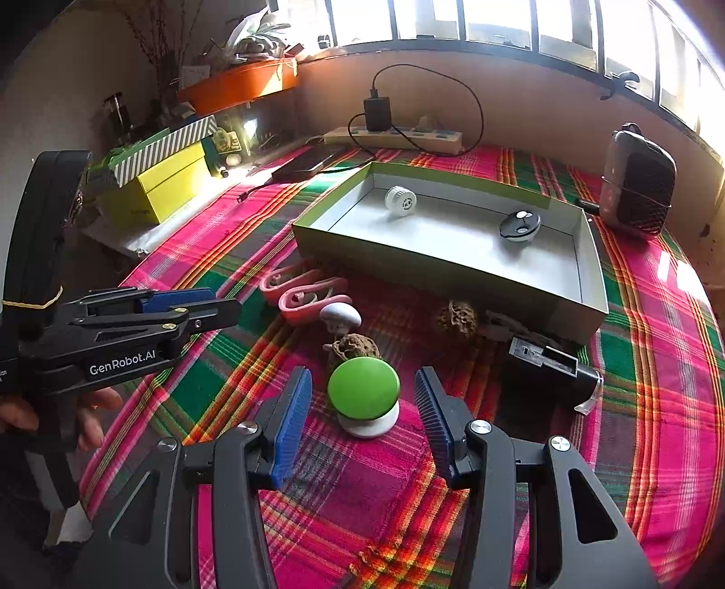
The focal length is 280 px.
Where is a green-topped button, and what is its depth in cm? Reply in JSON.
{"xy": [363, 387], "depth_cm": 12.2}
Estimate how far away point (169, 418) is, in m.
0.15
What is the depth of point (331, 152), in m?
0.41
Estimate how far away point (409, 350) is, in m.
0.17
